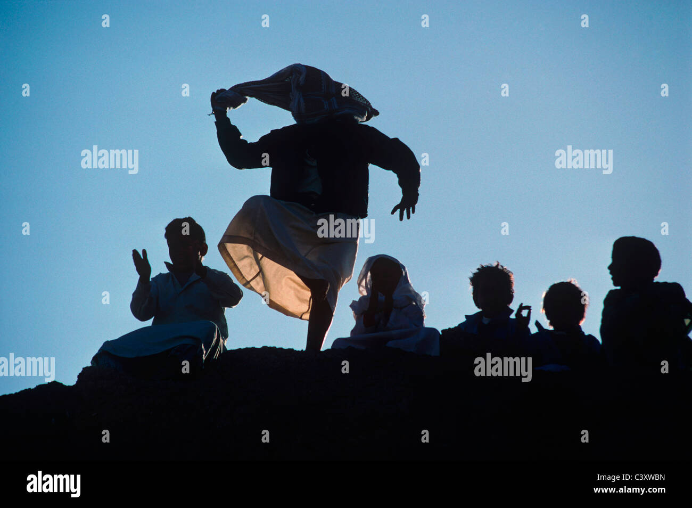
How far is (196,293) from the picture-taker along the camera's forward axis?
6344mm

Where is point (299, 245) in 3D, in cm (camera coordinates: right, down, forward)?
(-39, -7, 645)

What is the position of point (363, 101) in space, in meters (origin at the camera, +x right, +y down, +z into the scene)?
(0.17, -1.42, 7.06)

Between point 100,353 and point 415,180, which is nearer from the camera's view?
point 100,353

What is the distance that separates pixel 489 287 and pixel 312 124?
214 centimetres

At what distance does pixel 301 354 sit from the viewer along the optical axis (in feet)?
20.2

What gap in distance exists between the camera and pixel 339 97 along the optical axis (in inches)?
271

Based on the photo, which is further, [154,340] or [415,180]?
[415,180]

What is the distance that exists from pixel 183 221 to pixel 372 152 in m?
1.82

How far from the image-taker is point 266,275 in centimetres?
680

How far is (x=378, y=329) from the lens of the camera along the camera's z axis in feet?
21.9

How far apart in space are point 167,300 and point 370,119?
8.45 feet

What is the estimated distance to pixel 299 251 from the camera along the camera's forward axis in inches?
251

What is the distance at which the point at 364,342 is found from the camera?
649 centimetres

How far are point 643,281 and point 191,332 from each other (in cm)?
338

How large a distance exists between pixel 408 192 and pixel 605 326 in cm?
208

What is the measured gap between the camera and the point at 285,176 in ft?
22.0

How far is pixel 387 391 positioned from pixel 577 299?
6.43 ft

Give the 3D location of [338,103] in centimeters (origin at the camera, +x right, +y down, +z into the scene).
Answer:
(-7, -137, 686)

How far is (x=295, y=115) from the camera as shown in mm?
6891
